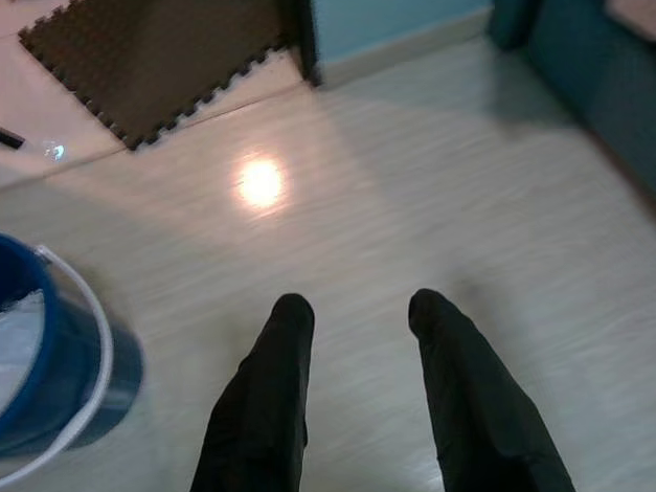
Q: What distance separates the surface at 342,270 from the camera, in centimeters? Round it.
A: 81
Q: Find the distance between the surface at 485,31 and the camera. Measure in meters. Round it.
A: 1.02
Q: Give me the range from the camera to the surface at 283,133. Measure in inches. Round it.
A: 37
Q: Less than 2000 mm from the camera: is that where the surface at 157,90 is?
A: yes
